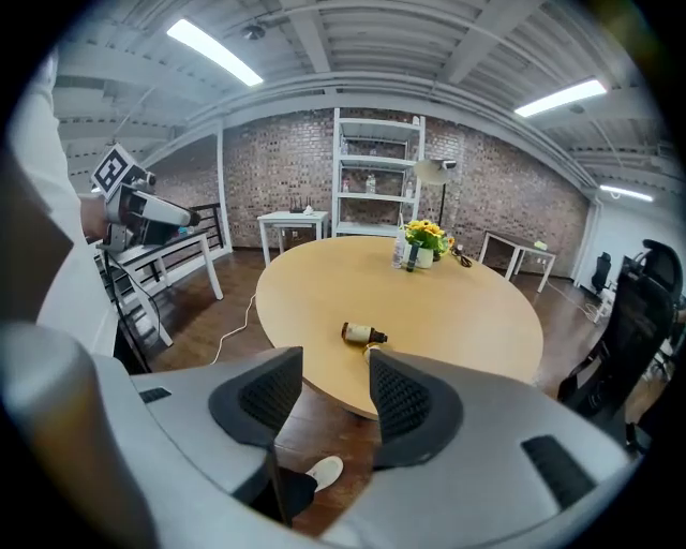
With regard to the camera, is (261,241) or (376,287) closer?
(376,287)

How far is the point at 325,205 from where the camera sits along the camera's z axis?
96.33 inches

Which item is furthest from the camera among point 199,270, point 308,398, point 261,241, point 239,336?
point 261,241

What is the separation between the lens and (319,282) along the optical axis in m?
0.480

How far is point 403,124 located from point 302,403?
2.591 meters

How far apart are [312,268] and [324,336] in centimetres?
30.8

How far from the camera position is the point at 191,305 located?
1.400 meters

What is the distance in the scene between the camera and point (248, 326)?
1247 millimetres

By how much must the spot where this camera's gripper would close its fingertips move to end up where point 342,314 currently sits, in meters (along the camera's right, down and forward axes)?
(0.014, 0.050, 0.244)

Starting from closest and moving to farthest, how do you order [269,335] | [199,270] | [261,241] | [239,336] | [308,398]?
[269,335], [308,398], [239,336], [199,270], [261,241]

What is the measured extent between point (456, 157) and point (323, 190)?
216.6 centimetres

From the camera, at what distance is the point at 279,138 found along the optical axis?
208.9 centimetres

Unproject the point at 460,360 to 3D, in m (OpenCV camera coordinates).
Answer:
(0.219, 0.167, 0.227)

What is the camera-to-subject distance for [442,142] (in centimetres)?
181.6

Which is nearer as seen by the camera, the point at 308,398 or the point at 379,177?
the point at 308,398

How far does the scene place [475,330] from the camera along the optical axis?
28.8cm

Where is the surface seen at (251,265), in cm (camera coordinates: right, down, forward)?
(-138.7, -4.7, 237.2)

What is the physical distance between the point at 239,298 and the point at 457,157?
3.571 m

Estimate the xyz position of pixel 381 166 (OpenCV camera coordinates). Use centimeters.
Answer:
(59.2, -143.4, 202.0)

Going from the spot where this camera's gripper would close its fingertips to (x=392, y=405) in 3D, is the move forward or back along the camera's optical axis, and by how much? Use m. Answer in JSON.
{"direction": "back", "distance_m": 0.027}

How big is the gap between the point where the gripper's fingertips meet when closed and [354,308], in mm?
272

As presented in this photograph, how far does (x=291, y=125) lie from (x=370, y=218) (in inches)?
77.39

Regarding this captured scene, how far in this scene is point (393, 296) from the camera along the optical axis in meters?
0.419

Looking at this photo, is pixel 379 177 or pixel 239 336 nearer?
pixel 239 336

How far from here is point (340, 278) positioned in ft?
1.661

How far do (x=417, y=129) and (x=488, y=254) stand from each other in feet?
8.264

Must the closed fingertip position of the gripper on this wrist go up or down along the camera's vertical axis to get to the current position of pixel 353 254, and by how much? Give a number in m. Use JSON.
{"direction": "up", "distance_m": 0.114}
